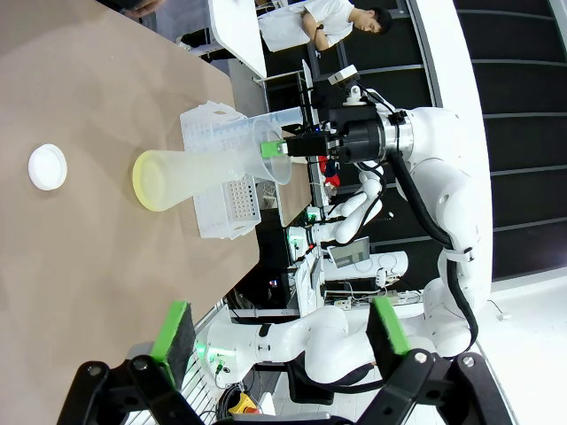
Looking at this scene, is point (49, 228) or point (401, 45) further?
point (401, 45)

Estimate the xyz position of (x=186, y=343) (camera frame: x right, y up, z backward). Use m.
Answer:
(-0.041, -0.053, -0.126)

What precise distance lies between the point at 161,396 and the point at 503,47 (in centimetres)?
528.0

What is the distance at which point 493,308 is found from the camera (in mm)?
3801

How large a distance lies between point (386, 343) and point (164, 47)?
68.1 cm

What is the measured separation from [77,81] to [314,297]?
215.0 cm

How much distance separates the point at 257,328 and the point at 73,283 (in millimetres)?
607

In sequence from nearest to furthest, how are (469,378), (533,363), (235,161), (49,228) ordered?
(469,378) → (49,228) → (235,161) → (533,363)

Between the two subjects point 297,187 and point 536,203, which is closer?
point 297,187

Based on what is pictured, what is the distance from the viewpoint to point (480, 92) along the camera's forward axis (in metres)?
3.646

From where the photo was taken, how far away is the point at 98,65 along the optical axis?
390 mm

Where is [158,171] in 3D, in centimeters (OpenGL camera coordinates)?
(-20.6, 7.9, -50.3)

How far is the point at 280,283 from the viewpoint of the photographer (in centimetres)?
288.3

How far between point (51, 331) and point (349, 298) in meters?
4.679

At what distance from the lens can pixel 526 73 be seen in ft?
11.014

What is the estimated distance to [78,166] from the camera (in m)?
0.355

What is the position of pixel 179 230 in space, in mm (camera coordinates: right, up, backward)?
(-196, -23, -590)

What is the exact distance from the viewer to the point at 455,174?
410 millimetres

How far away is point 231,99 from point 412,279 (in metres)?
4.566

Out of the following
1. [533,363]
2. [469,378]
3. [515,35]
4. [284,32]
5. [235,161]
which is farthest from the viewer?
[515,35]

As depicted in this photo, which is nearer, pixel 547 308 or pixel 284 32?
pixel 284 32

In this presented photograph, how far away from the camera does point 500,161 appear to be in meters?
3.799

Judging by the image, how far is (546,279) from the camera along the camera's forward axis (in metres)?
3.944
